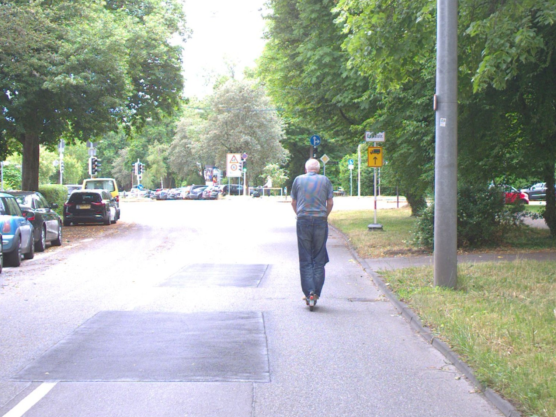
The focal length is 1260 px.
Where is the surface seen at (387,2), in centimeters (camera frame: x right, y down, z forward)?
(195, -363, 2246)

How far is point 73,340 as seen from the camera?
41.3ft

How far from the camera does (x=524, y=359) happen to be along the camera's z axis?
9975 millimetres

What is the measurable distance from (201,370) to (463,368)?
225cm

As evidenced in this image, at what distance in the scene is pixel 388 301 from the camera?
17.5 meters

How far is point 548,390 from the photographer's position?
8372mm

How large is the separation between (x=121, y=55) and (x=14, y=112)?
396 centimetres

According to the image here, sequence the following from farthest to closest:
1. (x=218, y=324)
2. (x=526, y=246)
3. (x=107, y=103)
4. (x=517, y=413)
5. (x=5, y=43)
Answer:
1. (x=107, y=103)
2. (x=5, y=43)
3. (x=526, y=246)
4. (x=218, y=324)
5. (x=517, y=413)

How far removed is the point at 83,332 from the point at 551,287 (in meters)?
6.93

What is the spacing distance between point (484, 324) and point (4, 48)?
21.9 metres

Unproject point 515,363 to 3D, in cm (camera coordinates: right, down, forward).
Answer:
(185, 120, 986)

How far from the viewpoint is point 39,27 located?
3044cm

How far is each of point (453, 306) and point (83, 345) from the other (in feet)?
15.0

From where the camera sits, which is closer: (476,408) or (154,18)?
(476,408)

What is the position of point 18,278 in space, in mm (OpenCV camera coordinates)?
(-4346, 1159, 21110)

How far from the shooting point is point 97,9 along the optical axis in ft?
130

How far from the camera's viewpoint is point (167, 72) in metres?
46.6

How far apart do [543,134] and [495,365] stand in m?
18.5

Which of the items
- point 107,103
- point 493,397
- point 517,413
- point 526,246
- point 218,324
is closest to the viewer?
point 517,413

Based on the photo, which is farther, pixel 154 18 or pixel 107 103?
pixel 154 18

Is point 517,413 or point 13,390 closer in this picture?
point 517,413

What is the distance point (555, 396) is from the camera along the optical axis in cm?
828

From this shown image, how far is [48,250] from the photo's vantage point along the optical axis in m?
29.3
